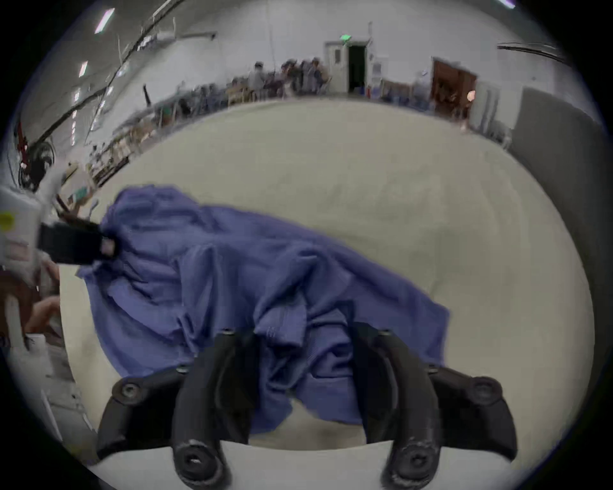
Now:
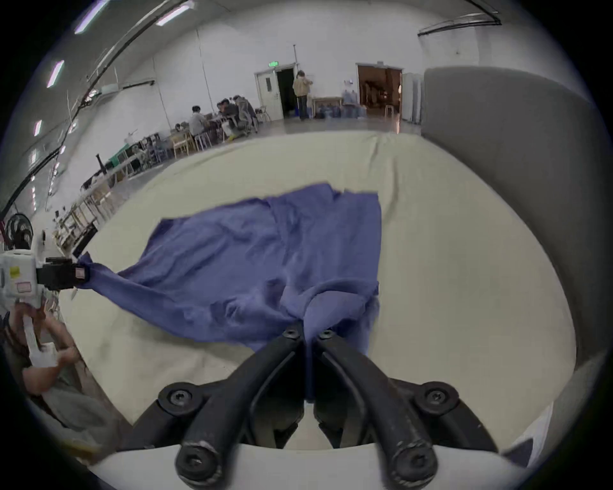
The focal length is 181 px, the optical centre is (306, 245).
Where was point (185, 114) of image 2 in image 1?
[245, 69]
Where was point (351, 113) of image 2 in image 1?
[420, 104]
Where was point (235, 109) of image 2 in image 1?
[299, 74]
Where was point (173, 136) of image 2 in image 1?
[230, 89]
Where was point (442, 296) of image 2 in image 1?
out of view
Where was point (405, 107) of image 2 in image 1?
[475, 115]
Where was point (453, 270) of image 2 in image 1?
out of view
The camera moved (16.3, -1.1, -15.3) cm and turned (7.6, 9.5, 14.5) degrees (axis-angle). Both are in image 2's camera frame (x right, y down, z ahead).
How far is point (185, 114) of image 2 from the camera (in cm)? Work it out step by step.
Match in image 1: (245, 69)
Lens distortion: too large to triangulate
Estimated depth ≈ 518.2 cm
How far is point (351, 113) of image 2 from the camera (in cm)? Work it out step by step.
Match in image 1: (420, 104)
Lens distortion: too large to triangulate
Estimated depth ≈ 471.6 cm
